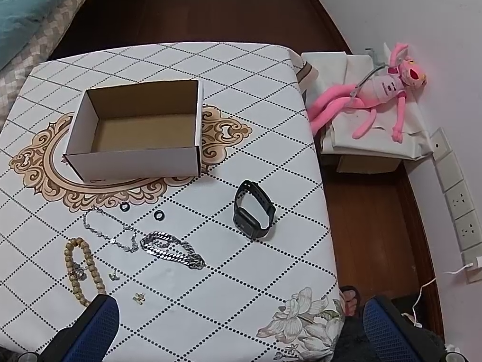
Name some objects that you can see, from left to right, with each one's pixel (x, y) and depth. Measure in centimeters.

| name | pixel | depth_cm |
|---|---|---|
| wooden bead bracelet | [79, 242] | 34.1 |
| white cardboard box | [150, 129] | 41.7 |
| silver chain bracelet | [158, 244] | 35.3 |
| black smart watch | [243, 220] | 34.6 |
| pink plush toy | [403, 73] | 68.3 |

